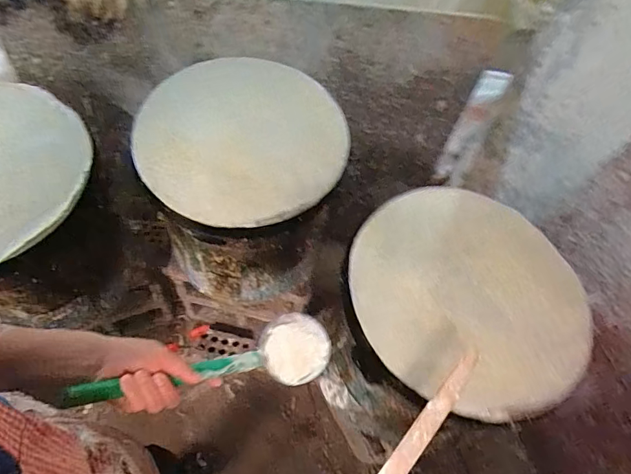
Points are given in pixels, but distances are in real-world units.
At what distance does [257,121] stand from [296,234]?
21.5 cm

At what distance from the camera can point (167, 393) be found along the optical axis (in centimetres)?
45.9

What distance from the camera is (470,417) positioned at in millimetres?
619

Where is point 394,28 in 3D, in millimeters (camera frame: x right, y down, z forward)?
(175, -466, 1017)

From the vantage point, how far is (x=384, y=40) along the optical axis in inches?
41.00

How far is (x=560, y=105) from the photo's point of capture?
1028 mm

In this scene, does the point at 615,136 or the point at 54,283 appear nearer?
the point at 54,283

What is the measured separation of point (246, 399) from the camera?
1361mm

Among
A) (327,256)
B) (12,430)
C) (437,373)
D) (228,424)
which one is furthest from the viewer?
(327,256)

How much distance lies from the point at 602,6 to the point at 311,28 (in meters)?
0.564

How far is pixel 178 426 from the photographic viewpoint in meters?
1.309

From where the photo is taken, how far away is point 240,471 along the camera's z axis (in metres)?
1.263

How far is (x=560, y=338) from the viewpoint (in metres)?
0.696

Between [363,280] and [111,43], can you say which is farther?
[111,43]

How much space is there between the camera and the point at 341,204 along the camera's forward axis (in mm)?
1465

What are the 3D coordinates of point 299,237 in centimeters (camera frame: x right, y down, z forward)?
(-3.2, 0.1, 81.6)

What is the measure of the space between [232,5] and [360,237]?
61.4cm

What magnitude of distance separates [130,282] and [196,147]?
49.7cm

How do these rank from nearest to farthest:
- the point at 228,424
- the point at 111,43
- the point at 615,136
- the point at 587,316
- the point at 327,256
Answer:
the point at 587,316
the point at 615,136
the point at 111,43
the point at 228,424
the point at 327,256

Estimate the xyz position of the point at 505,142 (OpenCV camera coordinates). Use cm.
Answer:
(50.1, -24.9, 121.5)

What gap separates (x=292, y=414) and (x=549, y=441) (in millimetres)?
694

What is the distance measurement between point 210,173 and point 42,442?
0.534 metres

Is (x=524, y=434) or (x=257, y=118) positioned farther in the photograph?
(x=524, y=434)
